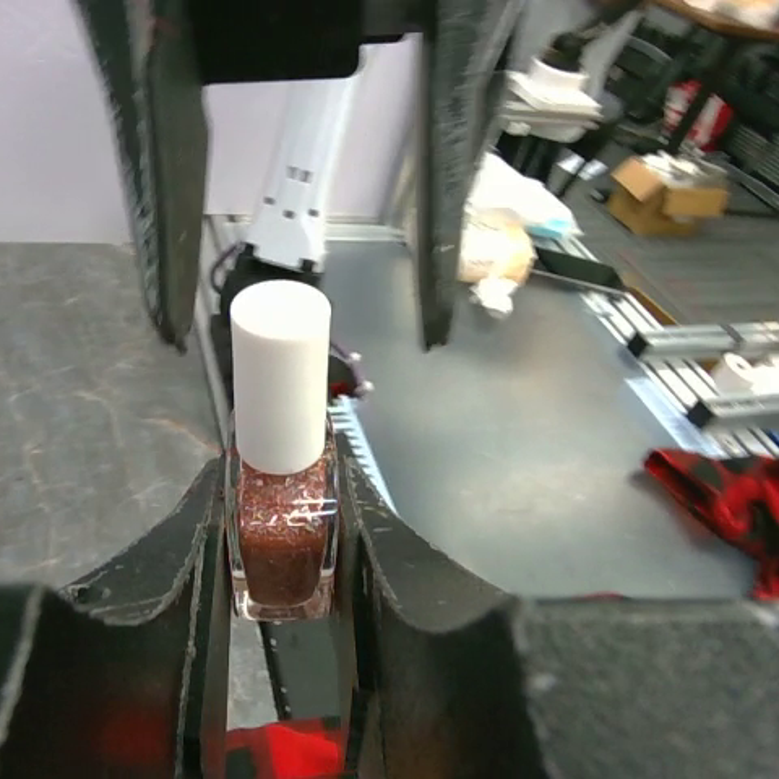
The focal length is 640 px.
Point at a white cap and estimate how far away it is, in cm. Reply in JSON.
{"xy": [279, 317], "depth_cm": 9.4}
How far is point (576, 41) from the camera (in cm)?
127.3
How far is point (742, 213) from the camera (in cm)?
327.4
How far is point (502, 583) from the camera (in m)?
0.496
